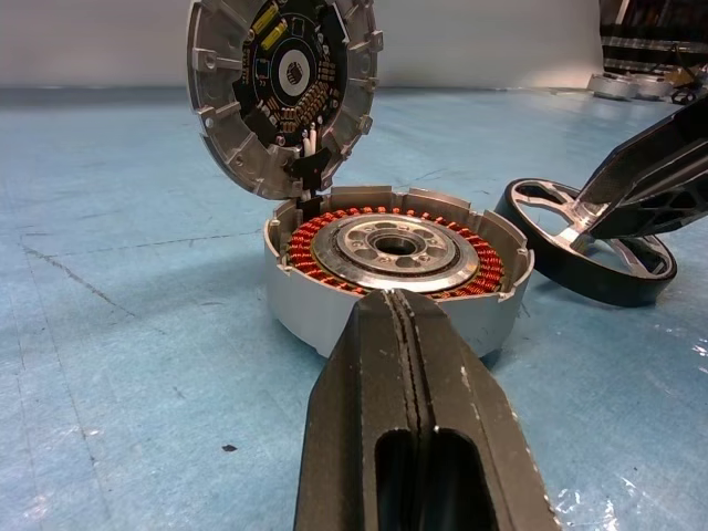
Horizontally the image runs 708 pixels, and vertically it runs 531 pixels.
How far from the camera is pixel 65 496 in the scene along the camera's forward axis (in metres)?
0.098

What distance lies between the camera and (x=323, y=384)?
7.1 centimetres

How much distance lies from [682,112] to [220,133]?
200mm

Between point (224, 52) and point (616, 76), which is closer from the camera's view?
point (224, 52)

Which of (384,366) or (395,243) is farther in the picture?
(395,243)

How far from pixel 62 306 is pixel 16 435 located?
0.199 ft

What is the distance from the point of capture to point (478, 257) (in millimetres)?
159

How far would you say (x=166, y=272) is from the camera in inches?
7.29

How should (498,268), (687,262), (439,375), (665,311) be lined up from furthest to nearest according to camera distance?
(687,262), (665,311), (498,268), (439,375)

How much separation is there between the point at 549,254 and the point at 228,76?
0.149 metres

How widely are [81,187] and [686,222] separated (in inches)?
12.37

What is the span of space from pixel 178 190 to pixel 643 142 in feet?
0.831

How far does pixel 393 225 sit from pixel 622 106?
2.550 ft

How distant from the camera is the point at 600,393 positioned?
0.144m

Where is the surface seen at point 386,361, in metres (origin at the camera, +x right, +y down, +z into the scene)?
(0.005, 0.015, 0.071)

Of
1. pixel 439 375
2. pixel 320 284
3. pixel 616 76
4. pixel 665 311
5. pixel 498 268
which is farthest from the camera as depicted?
pixel 616 76

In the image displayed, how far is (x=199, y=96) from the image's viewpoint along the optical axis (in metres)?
0.137

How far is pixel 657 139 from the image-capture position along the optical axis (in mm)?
198

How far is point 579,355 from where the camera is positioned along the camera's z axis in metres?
0.160

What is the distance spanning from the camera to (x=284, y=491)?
0.340 feet

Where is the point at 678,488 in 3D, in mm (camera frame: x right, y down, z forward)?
(86, 59, 115)

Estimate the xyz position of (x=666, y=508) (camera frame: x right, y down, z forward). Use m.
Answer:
(0.079, 0.062, 0.110)

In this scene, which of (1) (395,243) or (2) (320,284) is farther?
(1) (395,243)
